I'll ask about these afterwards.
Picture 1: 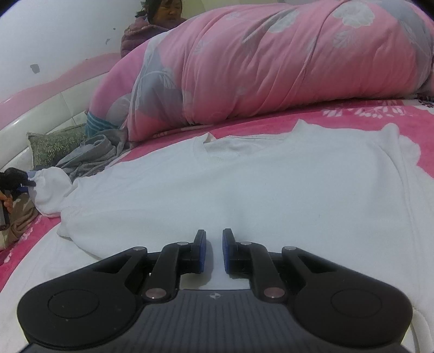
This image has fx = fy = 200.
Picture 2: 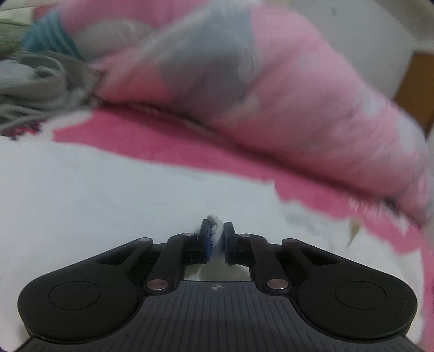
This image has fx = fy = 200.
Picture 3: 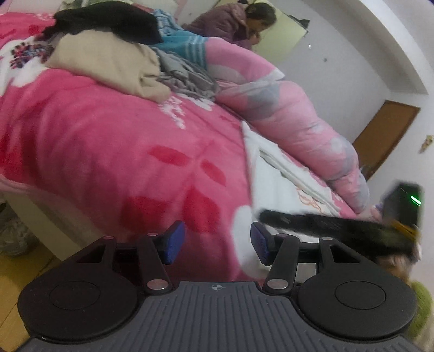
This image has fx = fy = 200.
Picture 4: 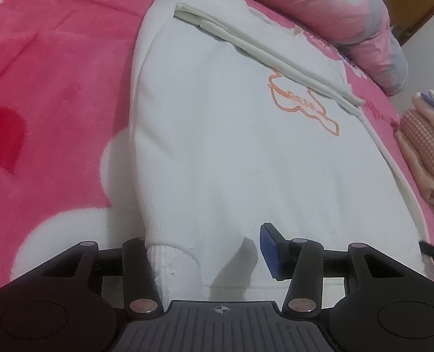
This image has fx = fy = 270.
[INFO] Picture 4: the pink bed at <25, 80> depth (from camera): 13.7 centimetres
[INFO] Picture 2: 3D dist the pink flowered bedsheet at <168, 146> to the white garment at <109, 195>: 11.2 centimetres
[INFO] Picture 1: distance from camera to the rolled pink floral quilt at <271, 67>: 29.4 centimetres
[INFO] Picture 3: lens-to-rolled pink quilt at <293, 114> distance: 75.9 centimetres
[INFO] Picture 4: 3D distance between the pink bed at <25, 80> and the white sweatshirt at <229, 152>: 16.0 centimetres
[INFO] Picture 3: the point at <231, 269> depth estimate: 19.2 centimetres
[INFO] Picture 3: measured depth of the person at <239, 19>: 83.0 centimetres
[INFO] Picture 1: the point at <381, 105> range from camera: 25.5 centimetres
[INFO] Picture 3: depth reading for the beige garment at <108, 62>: 26.4 centimetres
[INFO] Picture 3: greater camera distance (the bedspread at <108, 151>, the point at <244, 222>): the point at <244, 222>
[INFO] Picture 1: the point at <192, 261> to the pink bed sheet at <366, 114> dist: 33.6 centimetres
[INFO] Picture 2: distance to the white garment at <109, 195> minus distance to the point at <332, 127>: -11.0 centimetres
